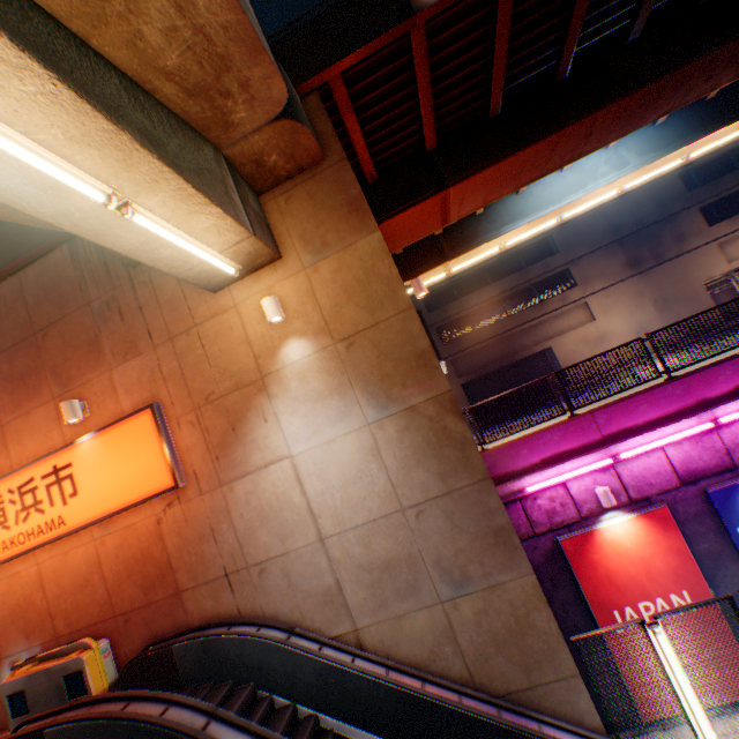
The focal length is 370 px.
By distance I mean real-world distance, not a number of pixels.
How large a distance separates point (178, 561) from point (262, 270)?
18.5ft

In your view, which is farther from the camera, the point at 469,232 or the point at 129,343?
the point at 469,232

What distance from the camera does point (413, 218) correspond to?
1048 centimetres

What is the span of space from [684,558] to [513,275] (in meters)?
24.7

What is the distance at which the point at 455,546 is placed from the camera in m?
5.85

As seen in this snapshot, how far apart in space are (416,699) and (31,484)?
8.18 m

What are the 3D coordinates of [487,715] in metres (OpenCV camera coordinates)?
(1.65, 4.82, 5.15)

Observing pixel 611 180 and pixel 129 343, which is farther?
pixel 611 180

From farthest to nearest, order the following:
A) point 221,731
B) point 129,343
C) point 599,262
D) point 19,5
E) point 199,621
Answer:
point 599,262 → point 129,343 → point 199,621 → point 221,731 → point 19,5

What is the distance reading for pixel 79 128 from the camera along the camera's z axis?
3.32 metres

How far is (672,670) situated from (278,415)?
276 inches

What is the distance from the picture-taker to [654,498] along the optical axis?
8953 mm

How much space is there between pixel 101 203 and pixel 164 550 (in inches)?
237

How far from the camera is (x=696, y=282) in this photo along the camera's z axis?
88.8 feet

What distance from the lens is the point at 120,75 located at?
3881 mm

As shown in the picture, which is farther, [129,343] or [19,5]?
[129,343]

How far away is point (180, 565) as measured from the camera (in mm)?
6859

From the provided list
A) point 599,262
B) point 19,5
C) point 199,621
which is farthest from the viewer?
point 599,262

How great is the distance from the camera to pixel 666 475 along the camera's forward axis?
29.2 feet

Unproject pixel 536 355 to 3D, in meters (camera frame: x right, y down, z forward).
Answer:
(13.98, -1.21, 30.95)

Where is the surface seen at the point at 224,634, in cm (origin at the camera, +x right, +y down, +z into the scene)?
(-237, 434, 605)

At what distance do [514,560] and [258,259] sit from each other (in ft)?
21.2

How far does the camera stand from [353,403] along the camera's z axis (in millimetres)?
6344
